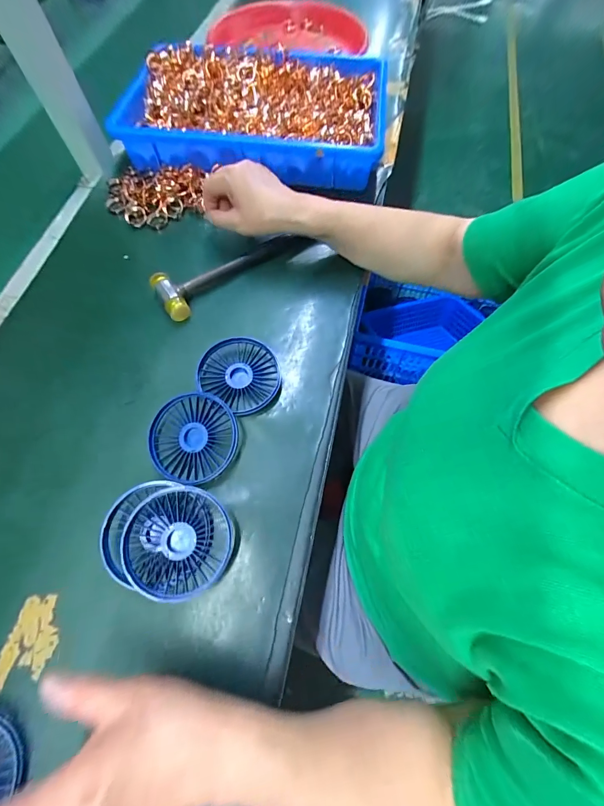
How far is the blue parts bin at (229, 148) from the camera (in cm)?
51.7
